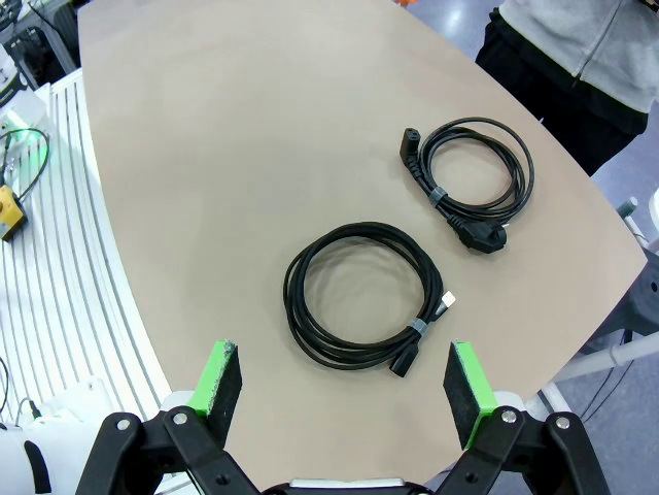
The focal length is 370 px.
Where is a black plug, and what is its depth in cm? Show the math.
Position in the image: (481, 236)
Edges: (473, 248), (478, 222)
Apparent size = √((478 - 473)² + (248 - 222)²) = 26 px
True size ≈ 2.8 cm
Distance from the camera = focal length · true size / apparent size = 370 · 2.8 / 26 = 39.8 cm
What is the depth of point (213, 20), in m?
0.58
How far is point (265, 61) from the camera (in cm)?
52.1
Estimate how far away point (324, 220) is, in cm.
40.6
